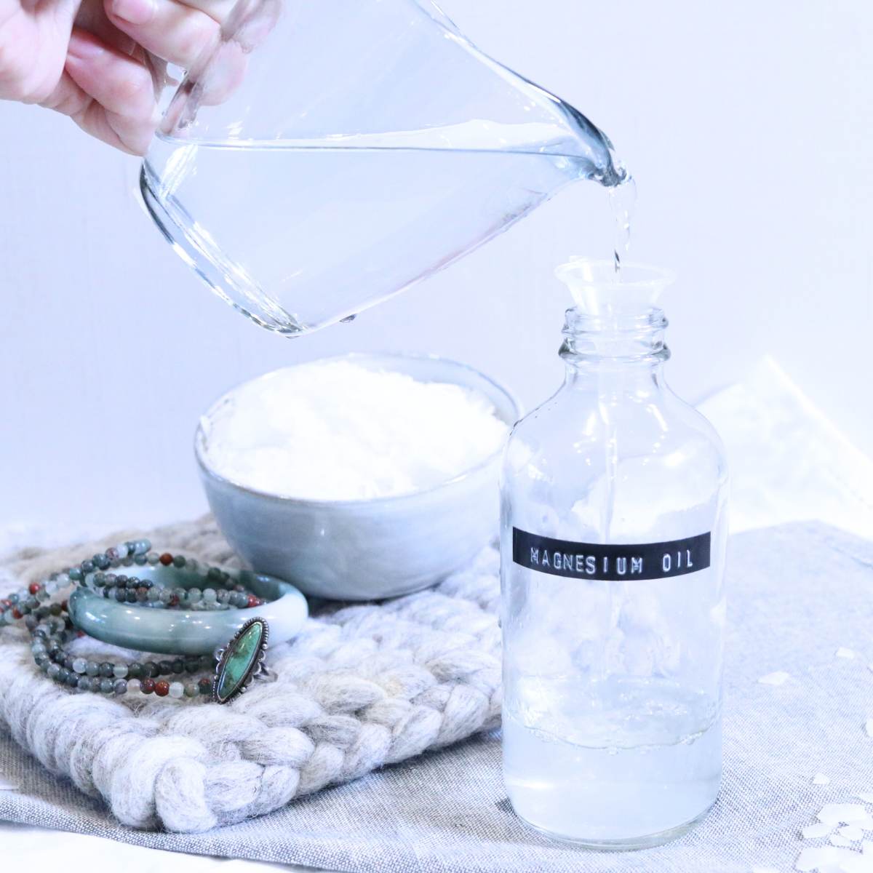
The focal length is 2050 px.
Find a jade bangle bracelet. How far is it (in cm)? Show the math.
Location: (182, 621)
Edges: (73, 620), (307, 610)
Span in pixels = √((307 − 73)² + (620 − 610)²) = 234 px
Physical span ≈ 7.7 cm
Depth = focal length × physical span ÷ span in pixels = 2050 × 7.7 ÷ 234 = 67.5 cm
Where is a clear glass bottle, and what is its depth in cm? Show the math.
Location: (615, 584)
Edges: (610, 265), (610, 846)
Span in pixels = 846 − 265 = 581 px
Physical span ≈ 16.9 cm
Depth = focal length × physical span ÷ span in pixels = 2050 × 16.9 ÷ 581 = 59.6 cm
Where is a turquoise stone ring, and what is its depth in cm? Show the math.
Location: (241, 660)
Edges: (218, 703), (262, 619)
Span in pixels = √((262 − 218)² + (703 − 619)²) = 95 px
Physical span ≈ 3.0 cm
Depth = focal length × physical span ÷ span in pixels = 2050 × 3.0 ÷ 95 = 64.7 cm
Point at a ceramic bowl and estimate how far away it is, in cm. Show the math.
Location: (365, 524)
Edges: (236, 551), (498, 472)
Span in pixels = √((498 − 236)² + (551 − 472)²) = 274 px
Physical span ≈ 9.4 cm
Depth = focal length × physical span ÷ span in pixels = 2050 × 9.4 ÷ 274 = 70.3 cm
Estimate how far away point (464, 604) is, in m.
0.718
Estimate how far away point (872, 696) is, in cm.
67.2
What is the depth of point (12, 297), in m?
0.932
